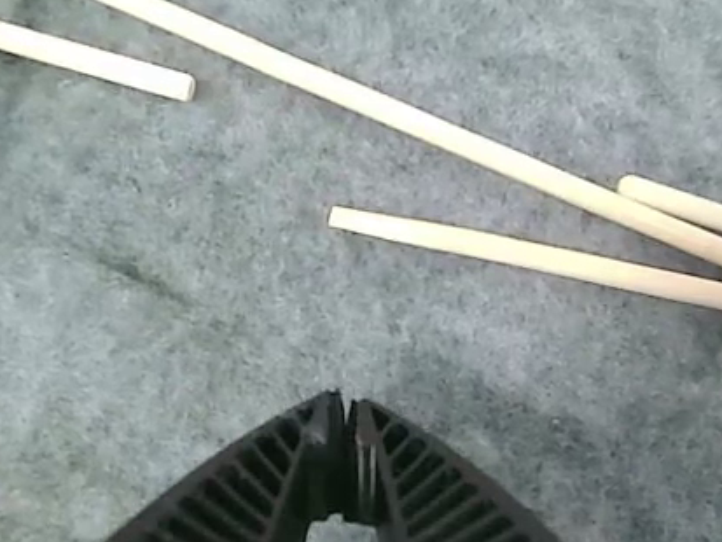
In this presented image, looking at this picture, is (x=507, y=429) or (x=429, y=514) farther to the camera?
(x=507, y=429)

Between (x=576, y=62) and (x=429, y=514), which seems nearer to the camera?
(x=429, y=514)

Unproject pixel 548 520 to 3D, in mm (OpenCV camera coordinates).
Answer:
(36, 48, 152)

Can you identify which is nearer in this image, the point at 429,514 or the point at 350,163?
the point at 429,514

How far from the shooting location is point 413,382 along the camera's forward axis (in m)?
0.16

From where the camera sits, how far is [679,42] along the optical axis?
0.18m

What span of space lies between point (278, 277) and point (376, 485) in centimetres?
6.1

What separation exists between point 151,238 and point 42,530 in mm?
60

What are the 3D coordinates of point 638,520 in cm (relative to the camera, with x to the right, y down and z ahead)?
(5.4, 4.8, 15.2)

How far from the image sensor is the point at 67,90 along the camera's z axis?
0.570 ft

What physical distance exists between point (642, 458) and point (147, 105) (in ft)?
0.41

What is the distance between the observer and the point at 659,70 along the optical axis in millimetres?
180

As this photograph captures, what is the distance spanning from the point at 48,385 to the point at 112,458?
2.0 centimetres

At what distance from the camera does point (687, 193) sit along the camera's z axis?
17.2 centimetres

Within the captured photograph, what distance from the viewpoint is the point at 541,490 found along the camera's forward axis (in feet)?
0.50

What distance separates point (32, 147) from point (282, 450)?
95 mm

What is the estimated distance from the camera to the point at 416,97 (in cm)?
17.6

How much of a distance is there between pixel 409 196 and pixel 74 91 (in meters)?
0.08

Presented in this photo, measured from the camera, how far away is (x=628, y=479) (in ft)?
0.51

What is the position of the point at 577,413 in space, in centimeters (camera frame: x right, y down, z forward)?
(4.3, 2.9, 15.8)

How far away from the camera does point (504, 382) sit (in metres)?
0.16
